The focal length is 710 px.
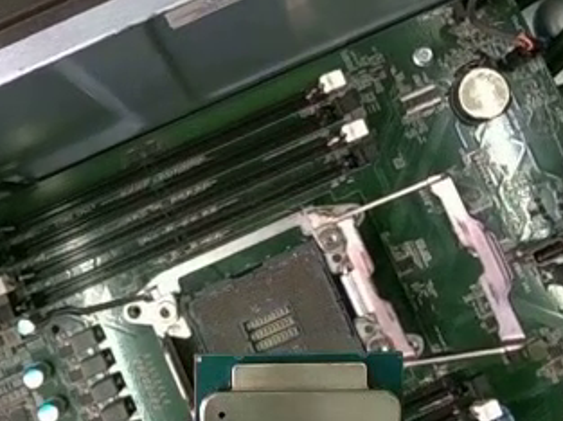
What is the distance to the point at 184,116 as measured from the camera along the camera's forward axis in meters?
0.281

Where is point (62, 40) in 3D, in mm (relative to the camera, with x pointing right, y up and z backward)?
(-43, 33, -135)

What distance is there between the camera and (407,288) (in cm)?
28.3

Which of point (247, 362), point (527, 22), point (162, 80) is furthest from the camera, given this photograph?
point (527, 22)

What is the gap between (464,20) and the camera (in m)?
0.285

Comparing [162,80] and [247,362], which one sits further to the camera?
[162,80]

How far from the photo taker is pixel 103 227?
28.2 cm

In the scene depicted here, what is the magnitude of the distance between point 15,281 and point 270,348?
0.102 m

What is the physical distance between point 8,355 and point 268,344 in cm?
10.4

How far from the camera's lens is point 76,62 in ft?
0.562

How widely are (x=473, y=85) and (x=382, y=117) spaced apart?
0.038m

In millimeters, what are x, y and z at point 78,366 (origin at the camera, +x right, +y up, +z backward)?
(-80, -61, -281)

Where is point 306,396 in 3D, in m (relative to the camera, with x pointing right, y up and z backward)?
(0.005, -0.039, -0.152)

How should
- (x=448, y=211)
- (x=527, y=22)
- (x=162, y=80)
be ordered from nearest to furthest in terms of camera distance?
(x=162, y=80) < (x=448, y=211) < (x=527, y=22)

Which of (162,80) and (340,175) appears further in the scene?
(340,175)

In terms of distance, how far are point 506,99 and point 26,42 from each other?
20.1cm

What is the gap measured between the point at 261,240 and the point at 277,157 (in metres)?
0.033

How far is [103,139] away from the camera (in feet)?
0.910

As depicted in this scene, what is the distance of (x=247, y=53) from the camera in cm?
23.7

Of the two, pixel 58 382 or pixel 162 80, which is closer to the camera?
pixel 162 80

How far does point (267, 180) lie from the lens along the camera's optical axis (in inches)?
11.11

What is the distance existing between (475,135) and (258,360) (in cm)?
16.6

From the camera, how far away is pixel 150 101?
0.239 metres
